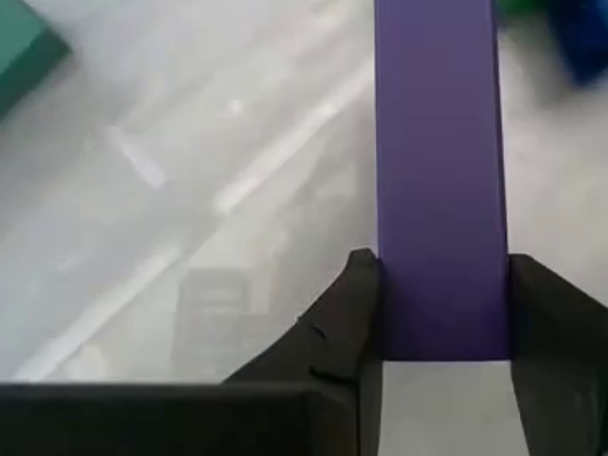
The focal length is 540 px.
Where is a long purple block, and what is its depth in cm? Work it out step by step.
Position in the image: (443, 209)
Edge pixels: (378, 170), (501, 164)
Size in the image = √((501 − 378)² + (170 − 164)²) = 123 px
True size ≈ 2.2 cm
Depth = focal length × true size ÷ size in the image = 540 × 2.2 ÷ 123 = 9.7 cm
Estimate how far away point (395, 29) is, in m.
0.10
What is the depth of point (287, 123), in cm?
15.9
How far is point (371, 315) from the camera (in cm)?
7.8
